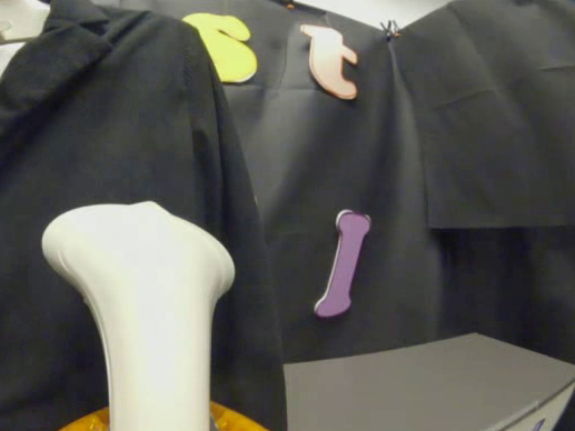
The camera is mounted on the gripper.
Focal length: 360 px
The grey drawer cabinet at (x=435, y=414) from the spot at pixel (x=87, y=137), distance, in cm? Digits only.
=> 46.8
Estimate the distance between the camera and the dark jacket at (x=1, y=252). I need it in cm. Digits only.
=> 16.9
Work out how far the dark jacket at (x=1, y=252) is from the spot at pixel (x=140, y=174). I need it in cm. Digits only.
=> 11.2
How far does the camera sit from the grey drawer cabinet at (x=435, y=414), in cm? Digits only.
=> 33.0
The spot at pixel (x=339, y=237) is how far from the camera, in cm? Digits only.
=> 88.3
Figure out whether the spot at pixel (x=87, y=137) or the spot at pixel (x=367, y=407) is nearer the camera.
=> spot at pixel (x=87, y=137)
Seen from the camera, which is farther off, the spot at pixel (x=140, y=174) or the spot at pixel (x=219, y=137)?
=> spot at pixel (x=219, y=137)
